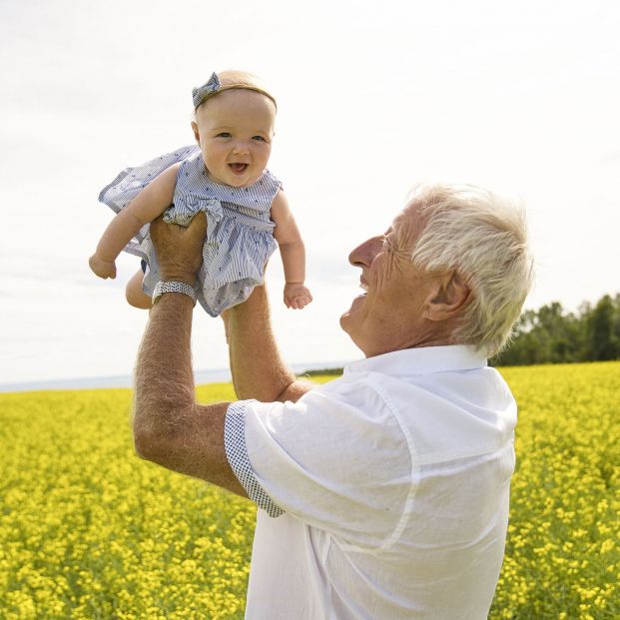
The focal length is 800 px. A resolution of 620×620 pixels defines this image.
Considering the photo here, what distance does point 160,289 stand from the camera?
2.04 m

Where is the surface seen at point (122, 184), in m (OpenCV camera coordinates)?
(-0.55, -0.37, 2.34)

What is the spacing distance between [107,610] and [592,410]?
251 inches

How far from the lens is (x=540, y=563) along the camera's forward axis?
15.9 feet

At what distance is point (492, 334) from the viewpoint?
1761 millimetres

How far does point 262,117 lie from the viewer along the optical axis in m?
2.20

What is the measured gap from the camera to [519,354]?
102ft

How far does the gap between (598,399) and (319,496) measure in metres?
9.36

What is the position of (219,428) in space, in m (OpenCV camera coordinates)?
(-0.19, 0.24, 1.64)

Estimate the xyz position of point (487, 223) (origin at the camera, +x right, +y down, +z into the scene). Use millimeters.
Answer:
(380, -186, 1711)

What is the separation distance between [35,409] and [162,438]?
13875 mm

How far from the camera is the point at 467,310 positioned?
1.74 meters

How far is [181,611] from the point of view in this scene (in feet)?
14.0

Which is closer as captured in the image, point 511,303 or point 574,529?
point 511,303

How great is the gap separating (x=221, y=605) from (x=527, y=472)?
2954 millimetres

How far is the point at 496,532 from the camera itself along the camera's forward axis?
1.73m

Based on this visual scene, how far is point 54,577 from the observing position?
17.7ft

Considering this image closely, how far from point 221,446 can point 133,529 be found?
16.3 ft

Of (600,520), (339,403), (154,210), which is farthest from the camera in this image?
(600,520)

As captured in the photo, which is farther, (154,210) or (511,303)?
(154,210)

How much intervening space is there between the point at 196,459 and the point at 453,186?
817 millimetres

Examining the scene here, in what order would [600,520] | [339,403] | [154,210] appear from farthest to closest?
[600,520], [154,210], [339,403]
